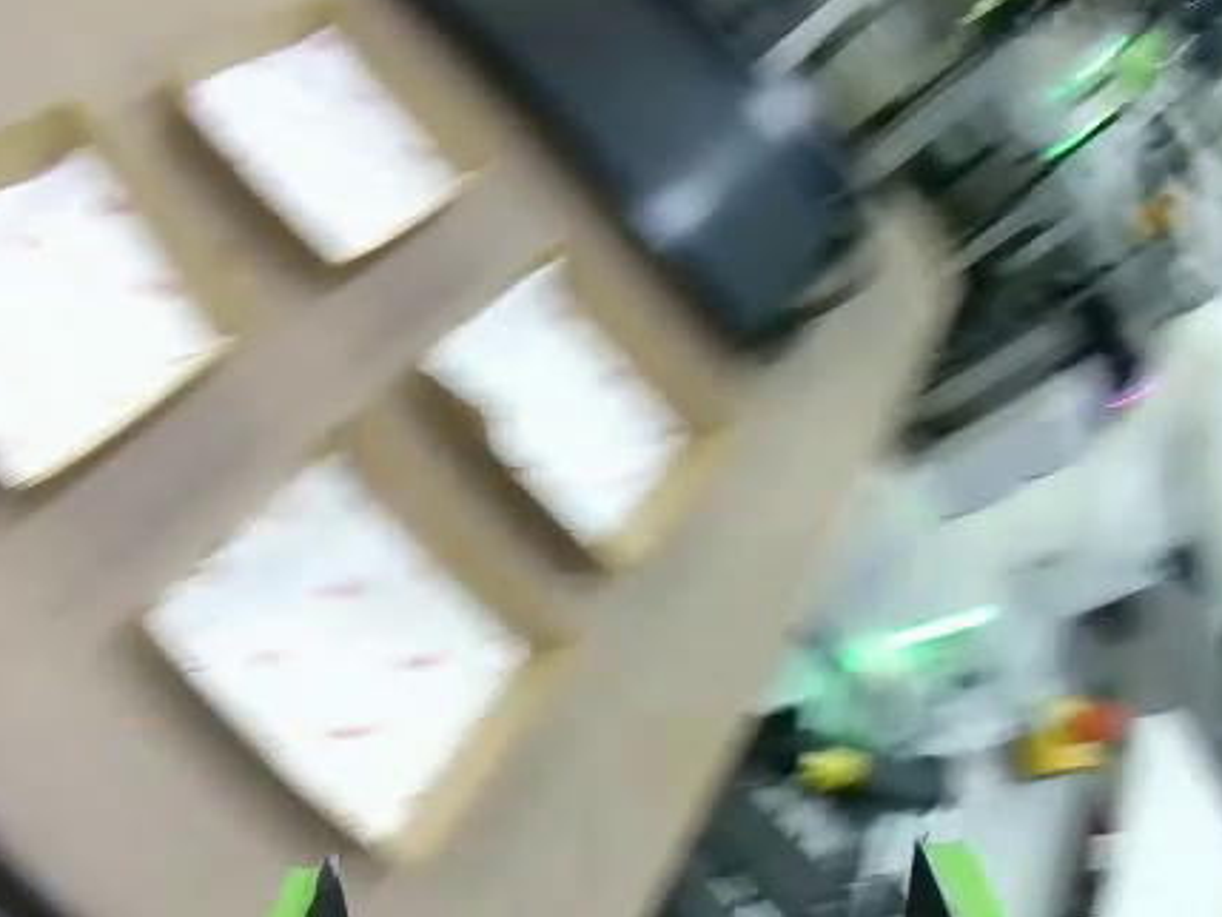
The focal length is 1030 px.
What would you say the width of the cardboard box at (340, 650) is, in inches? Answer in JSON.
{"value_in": 5.8}
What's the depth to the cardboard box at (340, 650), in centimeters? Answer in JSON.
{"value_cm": 41.7}
